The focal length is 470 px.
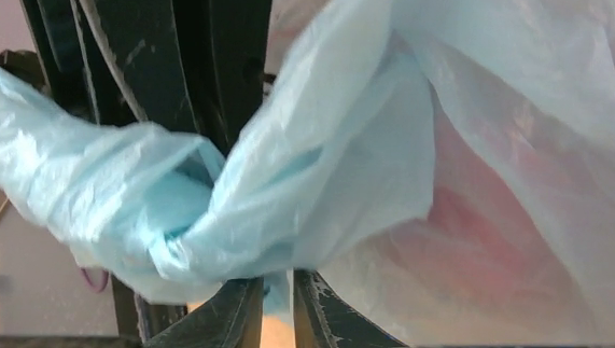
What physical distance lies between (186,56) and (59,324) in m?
0.556

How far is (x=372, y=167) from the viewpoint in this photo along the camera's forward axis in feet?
0.493

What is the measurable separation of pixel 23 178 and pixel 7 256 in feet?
2.532

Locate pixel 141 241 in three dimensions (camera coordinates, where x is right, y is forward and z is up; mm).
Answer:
(-42, 115, -17)

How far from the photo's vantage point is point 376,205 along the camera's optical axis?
0.154m

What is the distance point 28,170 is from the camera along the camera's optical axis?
11.8 centimetres

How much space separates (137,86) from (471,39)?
0.308 ft

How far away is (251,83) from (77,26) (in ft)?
0.166

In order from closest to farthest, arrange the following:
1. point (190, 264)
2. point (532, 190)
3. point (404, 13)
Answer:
1. point (190, 264)
2. point (404, 13)
3. point (532, 190)

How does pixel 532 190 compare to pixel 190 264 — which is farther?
pixel 532 190

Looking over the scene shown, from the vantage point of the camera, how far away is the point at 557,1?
5.05 inches

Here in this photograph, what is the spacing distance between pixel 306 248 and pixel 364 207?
26mm

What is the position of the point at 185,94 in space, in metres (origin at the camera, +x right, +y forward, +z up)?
(-0.035, 0.134, 0.023)

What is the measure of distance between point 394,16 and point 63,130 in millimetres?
98

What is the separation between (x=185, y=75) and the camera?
143mm

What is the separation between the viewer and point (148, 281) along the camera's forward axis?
0.404ft

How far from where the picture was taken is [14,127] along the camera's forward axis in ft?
0.413

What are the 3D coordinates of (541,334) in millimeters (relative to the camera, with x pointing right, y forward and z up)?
(101, 204, -69)

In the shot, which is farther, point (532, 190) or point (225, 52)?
point (532, 190)

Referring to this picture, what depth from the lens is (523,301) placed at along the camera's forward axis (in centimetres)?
20.6

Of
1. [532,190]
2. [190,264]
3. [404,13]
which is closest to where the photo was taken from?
[190,264]

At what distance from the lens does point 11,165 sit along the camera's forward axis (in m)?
0.121
